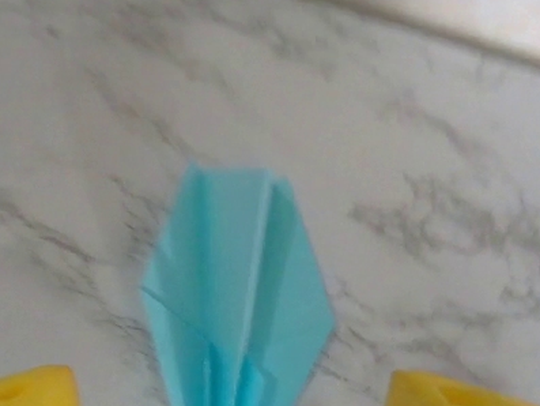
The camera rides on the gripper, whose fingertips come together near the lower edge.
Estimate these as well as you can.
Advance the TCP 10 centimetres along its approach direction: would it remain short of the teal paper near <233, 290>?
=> yes
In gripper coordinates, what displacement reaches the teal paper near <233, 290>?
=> 0.1 centimetres to the left, 10.4 centimetres down, 17.6 centimetres forward
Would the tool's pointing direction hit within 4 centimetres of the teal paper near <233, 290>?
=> no
